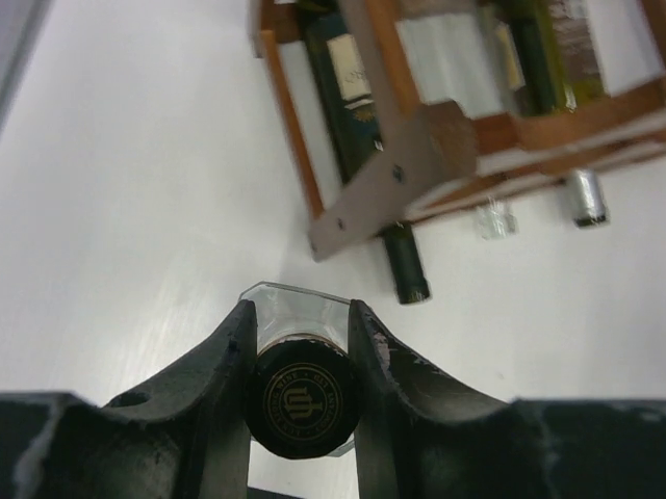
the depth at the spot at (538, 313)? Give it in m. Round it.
The camera sees the spot at (538, 313) at a depth of 0.45 m.

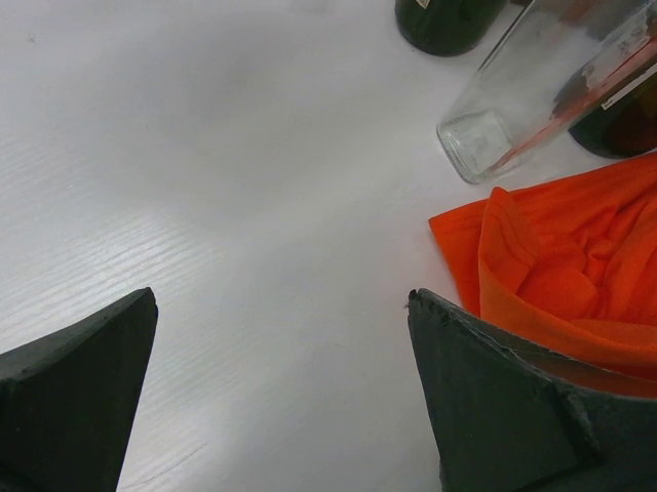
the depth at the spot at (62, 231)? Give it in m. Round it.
The camera sees the spot at (62, 231) at a depth of 0.26 m.

